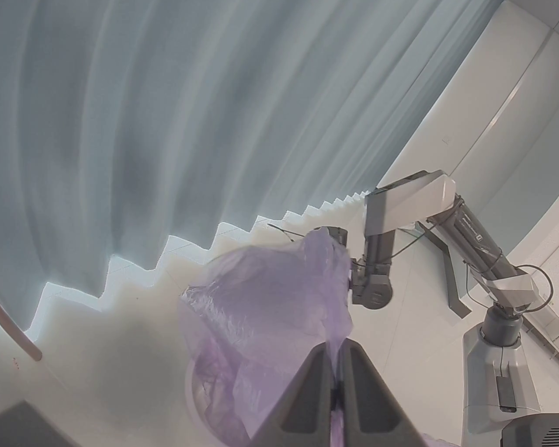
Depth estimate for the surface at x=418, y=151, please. Approximately 184 cm
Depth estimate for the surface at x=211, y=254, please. Approximately 79 cm
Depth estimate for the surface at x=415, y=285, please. Approximately 118 cm
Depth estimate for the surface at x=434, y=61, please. Approximately 95 cm
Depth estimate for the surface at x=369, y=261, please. Approximately 32 cm
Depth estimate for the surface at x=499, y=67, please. Approximately 119 cm
